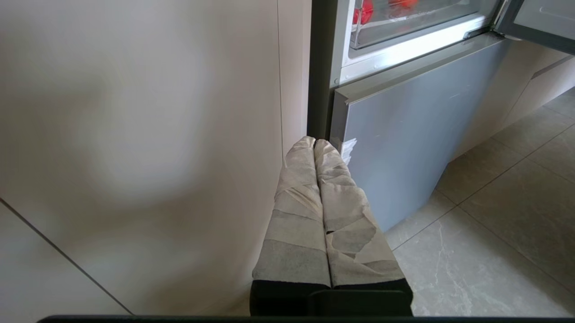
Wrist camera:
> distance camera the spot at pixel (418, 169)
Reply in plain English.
952 millimetres from the camera.
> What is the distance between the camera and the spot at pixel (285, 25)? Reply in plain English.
Around 466 millimetres.
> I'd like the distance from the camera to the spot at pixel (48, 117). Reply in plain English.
353 millimetres or so.
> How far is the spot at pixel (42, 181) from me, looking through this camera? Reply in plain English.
Somewhere near 392 millimetres.
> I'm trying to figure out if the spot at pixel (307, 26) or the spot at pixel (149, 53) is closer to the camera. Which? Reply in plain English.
The spot at pixel (149, 53), by the look of it.
